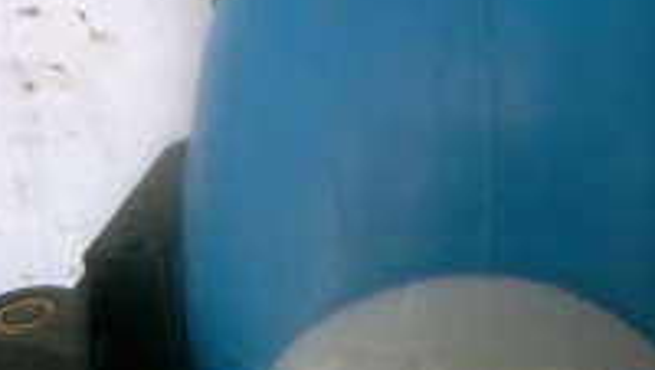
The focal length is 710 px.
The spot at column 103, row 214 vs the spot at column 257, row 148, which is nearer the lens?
The spot at column 257, row 148.
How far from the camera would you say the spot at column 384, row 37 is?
~67 mm.
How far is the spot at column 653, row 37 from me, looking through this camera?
~65 mm.
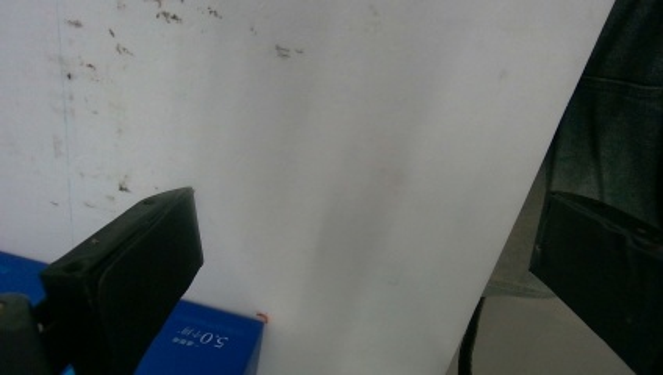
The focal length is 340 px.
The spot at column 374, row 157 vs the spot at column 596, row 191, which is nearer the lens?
The spot at column 374, row 157.
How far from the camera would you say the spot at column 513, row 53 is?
~183 mm.
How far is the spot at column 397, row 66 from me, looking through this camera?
~190 mm.
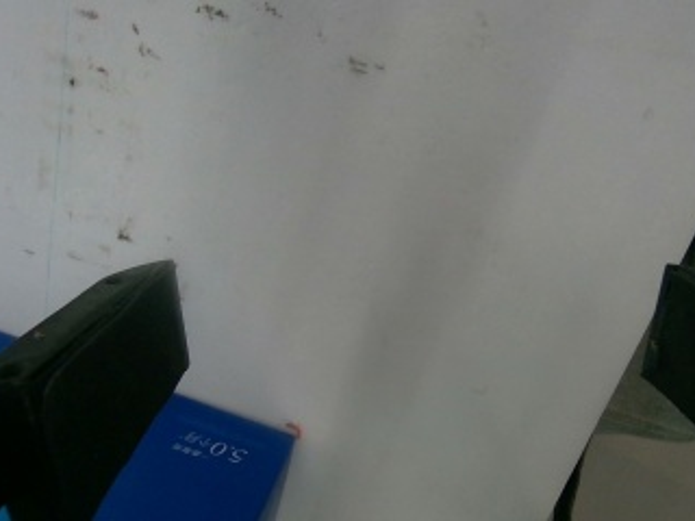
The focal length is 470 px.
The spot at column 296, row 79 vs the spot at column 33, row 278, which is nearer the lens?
The spot at column 296, row 79.
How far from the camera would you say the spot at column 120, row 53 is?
~222 mm.
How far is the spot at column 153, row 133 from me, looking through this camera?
~229 mm.
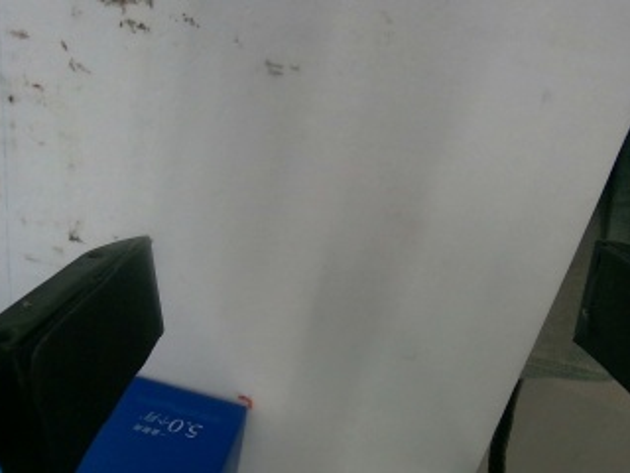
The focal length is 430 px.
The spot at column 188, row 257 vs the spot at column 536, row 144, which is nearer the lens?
The spot at column 536, row 144.
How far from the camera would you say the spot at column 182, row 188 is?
~223 mm.
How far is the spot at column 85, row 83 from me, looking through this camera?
~213 mm.
